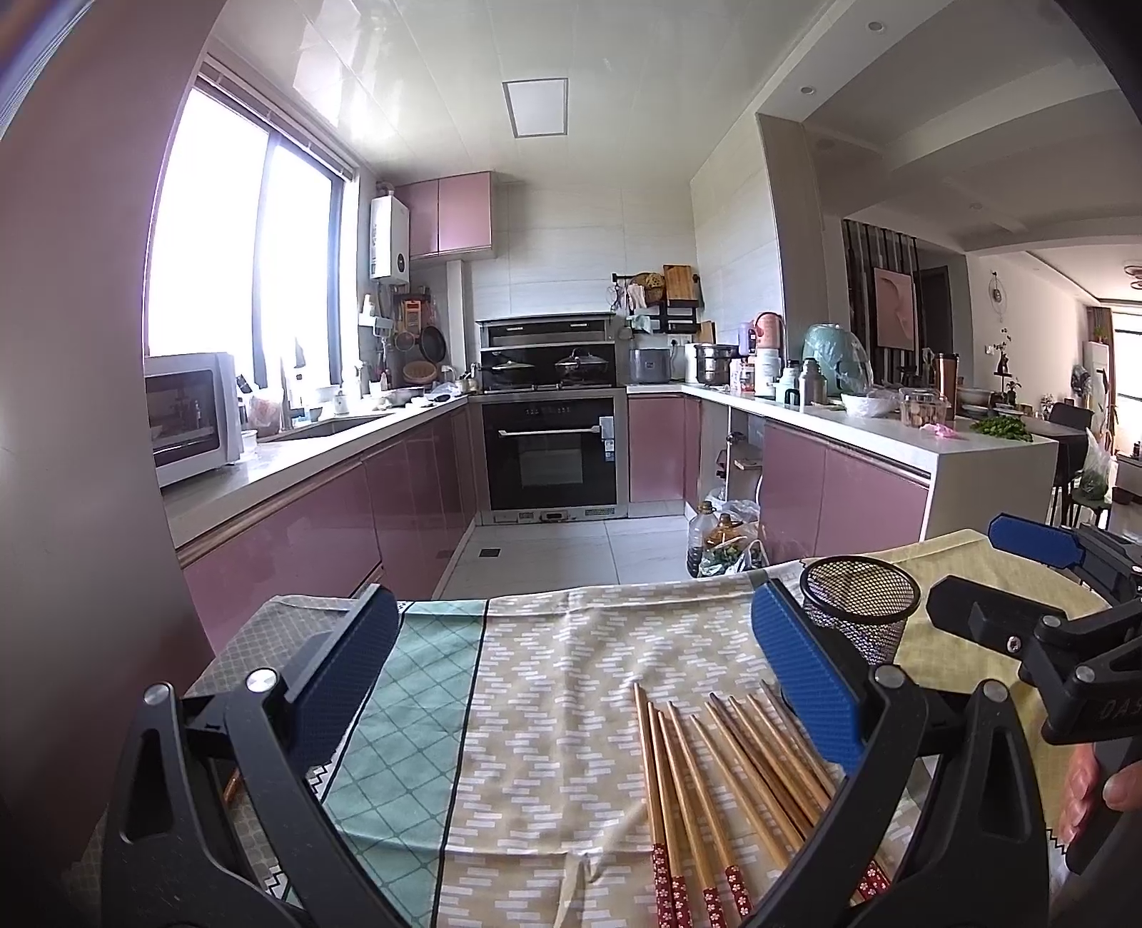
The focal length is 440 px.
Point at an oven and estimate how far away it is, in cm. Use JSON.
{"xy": [553, 449], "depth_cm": 253.8}
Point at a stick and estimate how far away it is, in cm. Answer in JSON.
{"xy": [687, 810], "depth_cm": 18.2}
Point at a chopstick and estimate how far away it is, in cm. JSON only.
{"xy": [696, 772], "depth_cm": 21.1}
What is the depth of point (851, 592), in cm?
26.5
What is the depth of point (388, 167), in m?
2.096
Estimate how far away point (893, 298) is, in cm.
284.3
